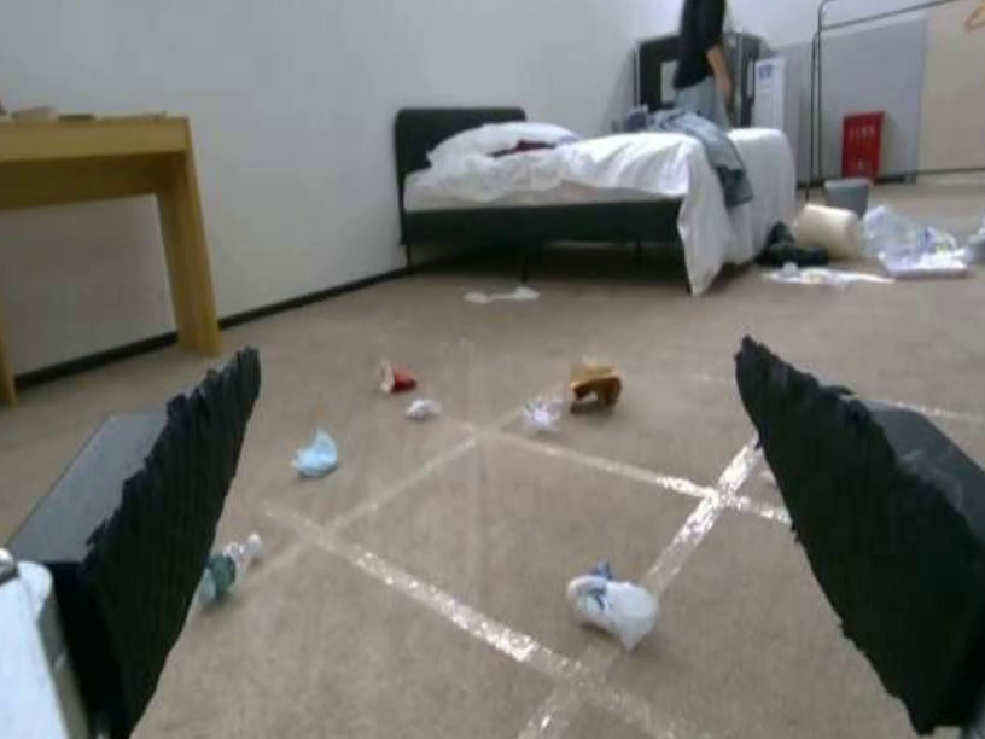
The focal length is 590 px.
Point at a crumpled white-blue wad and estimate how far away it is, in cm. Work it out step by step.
Pixel: (611, 605)
Opposite edges: (573, 578), (652, 629)
Size in the image = √((652 − 573)² + (629 − 578)²) = 94 px
Actual size ≈ 13.1 cm
Distance = focal length × actual size / size in the image = 590 × 13.1 / 94 = 82.2 cm
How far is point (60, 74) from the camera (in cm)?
249.4
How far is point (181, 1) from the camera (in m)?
2.838
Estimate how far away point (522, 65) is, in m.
4.779
